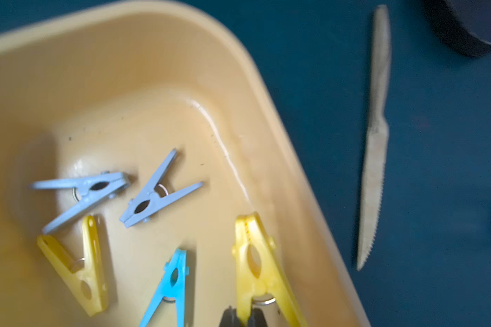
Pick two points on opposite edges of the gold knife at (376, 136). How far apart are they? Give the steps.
True size ~ 23.0 cm
Endpoints: (367, 257), (386, 6)
Size in the image = sqrt((386 - 367)**2 + (257 - 6)**2) = 252 px
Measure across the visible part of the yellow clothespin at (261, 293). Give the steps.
True size ~ 2.2 cm
Endpoints: (236, 304), (288, 283)
Size in the image = sqrt((288 - 236)**2 + (304 - 283)**2) = 56 px
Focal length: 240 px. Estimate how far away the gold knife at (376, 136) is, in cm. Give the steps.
Distance = focal length * true size / size in the image = 240 * 23.0 / 252 = 21.9 cm
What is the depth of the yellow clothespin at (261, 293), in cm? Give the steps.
Distance = focal length * true size / size in the image = 240 * 2.2 / 56 = 9.4 cm
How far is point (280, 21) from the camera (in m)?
0.207
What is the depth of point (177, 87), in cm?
17.4
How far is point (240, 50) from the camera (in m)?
0.125
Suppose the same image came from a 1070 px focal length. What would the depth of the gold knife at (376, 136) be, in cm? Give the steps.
Distance = focal length * true size / size in the image = 1070 * 23.0 / 252 = 97.7 cm
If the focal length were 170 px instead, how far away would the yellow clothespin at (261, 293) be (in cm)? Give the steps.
Distance = focal length * true size / size in the image = 170 * 2.2 / 56 = 6.7 cm
